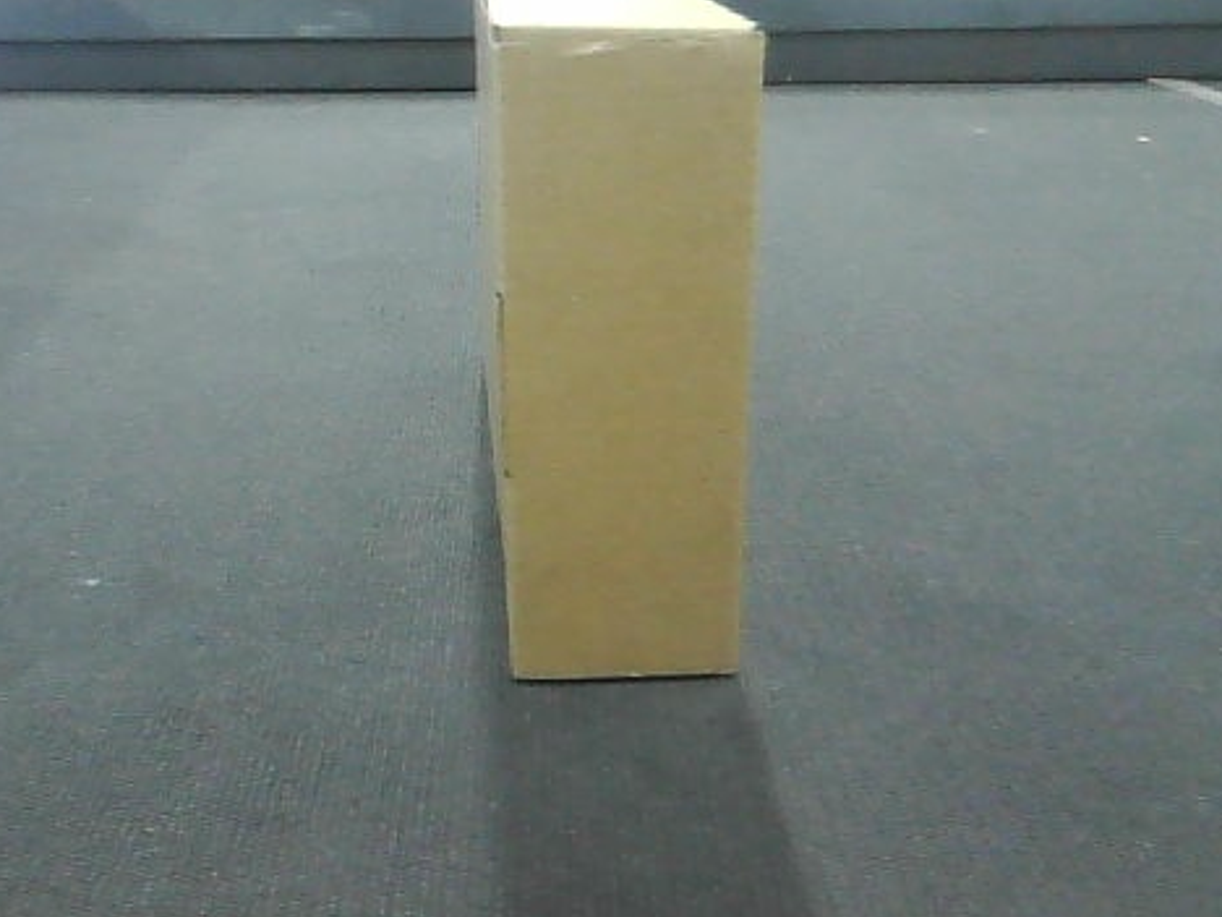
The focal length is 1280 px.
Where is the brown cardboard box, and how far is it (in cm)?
(622, 92), 25.6 cm
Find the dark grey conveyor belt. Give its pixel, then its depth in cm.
(79, 515), 40.7 cm
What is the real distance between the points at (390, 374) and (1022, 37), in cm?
72.8
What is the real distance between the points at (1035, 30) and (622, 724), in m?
0.90
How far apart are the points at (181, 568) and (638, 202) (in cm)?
18.8
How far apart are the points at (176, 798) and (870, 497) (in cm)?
23.3
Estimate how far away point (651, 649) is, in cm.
30.3
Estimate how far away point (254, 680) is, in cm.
32.3
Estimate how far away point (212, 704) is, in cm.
31.4
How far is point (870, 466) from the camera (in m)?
0.42
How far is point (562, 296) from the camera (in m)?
0.27
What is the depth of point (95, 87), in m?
1.06
